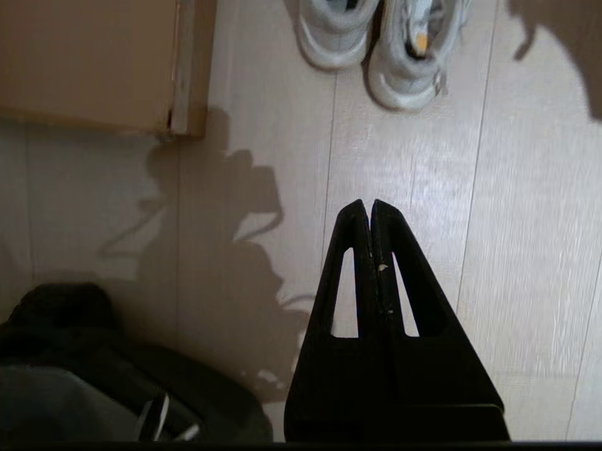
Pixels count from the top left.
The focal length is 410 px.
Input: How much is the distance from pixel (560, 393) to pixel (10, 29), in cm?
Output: 90.9 cm
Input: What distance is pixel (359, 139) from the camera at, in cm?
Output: 54.4 cm
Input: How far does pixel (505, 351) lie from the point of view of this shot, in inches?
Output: 22.3 in
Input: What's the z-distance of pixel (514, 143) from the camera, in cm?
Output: 52.8 cm
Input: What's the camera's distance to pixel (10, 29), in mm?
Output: 546 mm
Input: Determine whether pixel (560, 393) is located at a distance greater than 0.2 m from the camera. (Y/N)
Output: Y
